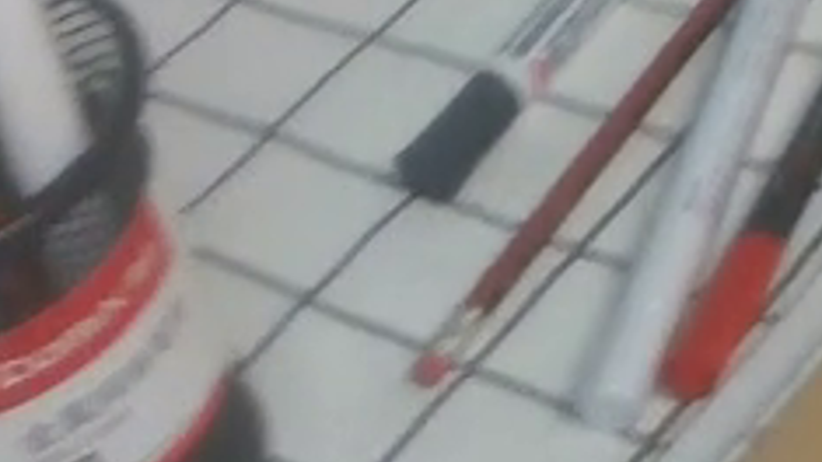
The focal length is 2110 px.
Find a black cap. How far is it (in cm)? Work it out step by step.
Position in the image: (456, 141)
Edges: (412, 192), (510, 82)
Size in the image = √((510 − 412)² + (192 − 82)²) = 147 px
True size ≈ 3.6 cm
Depth = focal length × true size ÷ size in the image = 2110 × 3.6 ÷ 147 = 51.7 cm
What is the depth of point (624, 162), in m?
0.489
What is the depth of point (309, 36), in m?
0.545
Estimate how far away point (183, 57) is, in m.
0.549
